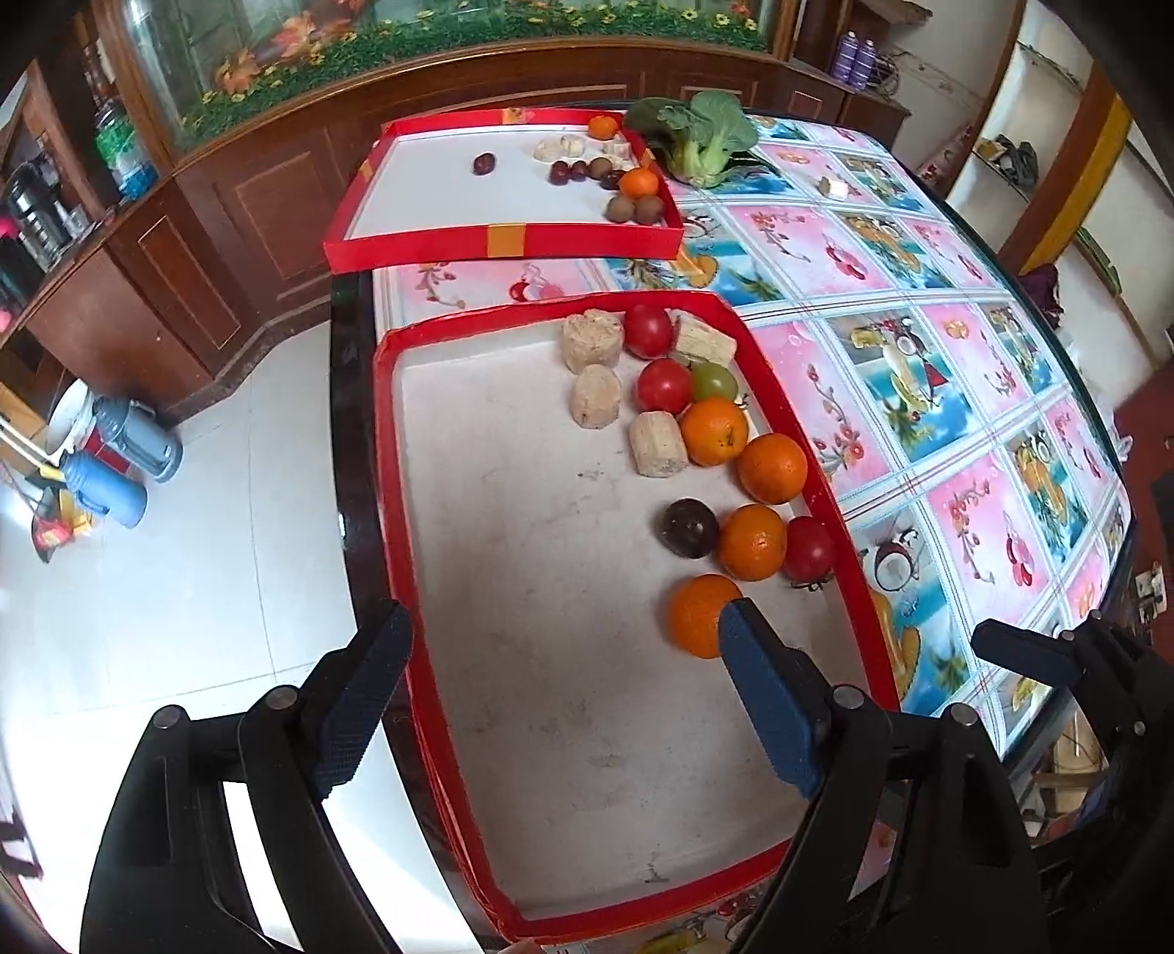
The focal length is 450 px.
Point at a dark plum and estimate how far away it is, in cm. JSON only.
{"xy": [690, 527], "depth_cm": 19.3}
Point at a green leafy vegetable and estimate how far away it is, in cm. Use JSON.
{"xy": [698, 140], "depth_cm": 30.7}
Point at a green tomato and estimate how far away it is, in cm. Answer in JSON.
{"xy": [714, 380], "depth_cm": 22.9}
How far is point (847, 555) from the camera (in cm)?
19.1
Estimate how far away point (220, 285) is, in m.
0.943
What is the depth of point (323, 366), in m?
1.217
